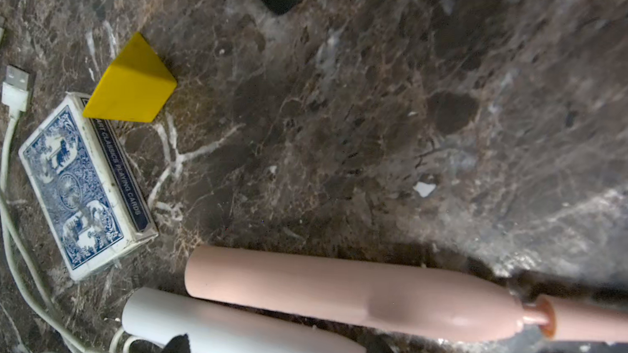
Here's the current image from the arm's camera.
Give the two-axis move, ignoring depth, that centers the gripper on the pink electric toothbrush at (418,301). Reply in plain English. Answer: To point right at the pink electric toothbrush at (418,301), I need to shift 5.2 centimetres right and 0.3 centimetres up.
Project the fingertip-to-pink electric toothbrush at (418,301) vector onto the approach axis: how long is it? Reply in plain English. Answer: The approach-axis offset between the TCP and the pink electric toothbrush at (418,301) is 1.2 centimetres.
